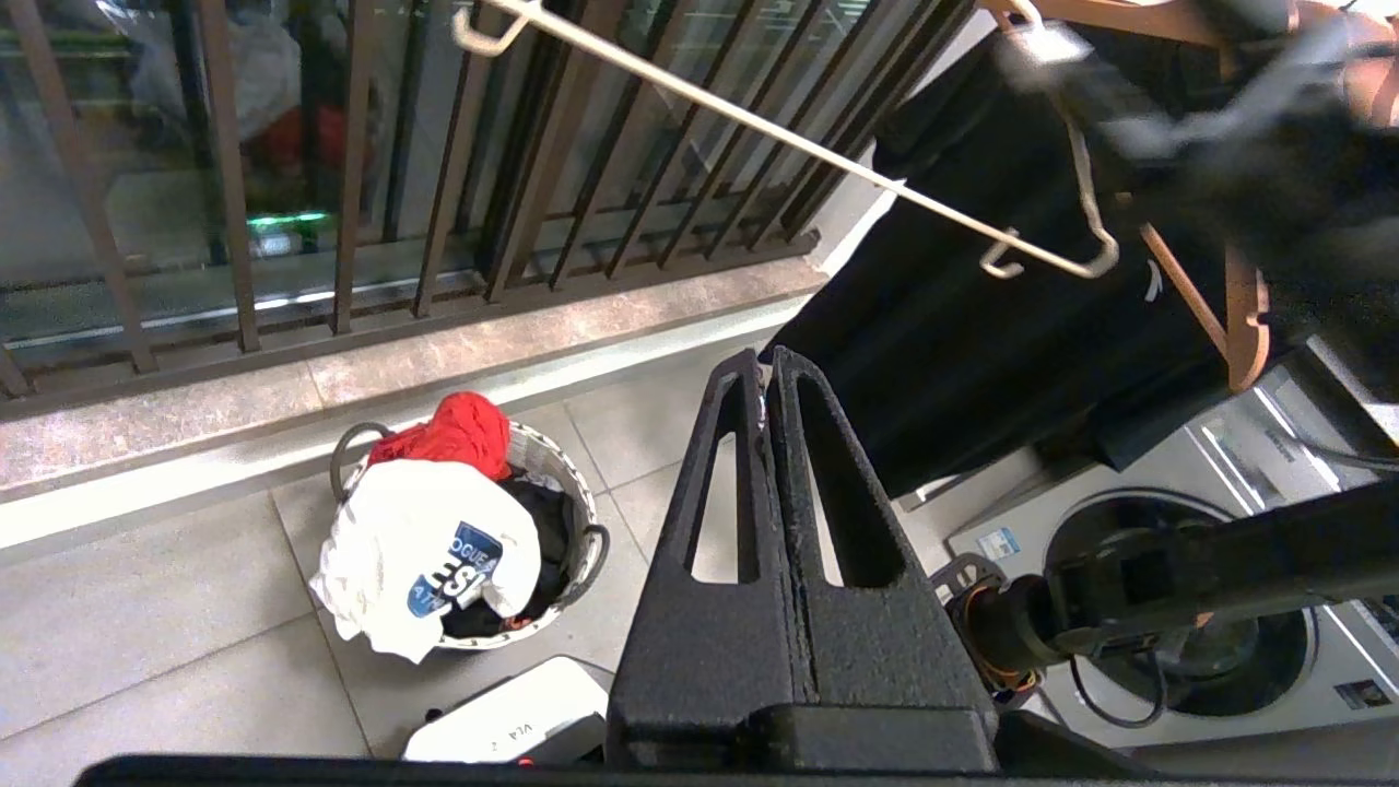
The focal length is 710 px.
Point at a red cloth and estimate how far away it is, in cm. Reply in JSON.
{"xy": [463, 435], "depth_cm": 110.1}
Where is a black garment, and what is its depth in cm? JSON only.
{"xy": [974, 362], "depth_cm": 94.0}
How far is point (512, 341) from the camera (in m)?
1.336
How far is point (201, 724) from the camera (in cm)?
110.8
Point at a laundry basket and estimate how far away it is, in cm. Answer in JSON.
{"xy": [537, 455], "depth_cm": 120.6}
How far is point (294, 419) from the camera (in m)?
1.111
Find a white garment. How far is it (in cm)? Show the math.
Pixel: (430, 548)
Edge pixels: (333, 527), (531, 595)
Apparent span = sqrt((531 - 333)**2 + (595 - 527)**2) = 209 px
Actual span ~ 28.2 cm
Distance = focal length * actual span / apparent span = 710 * 28.2 / 209 = 95.8 cm
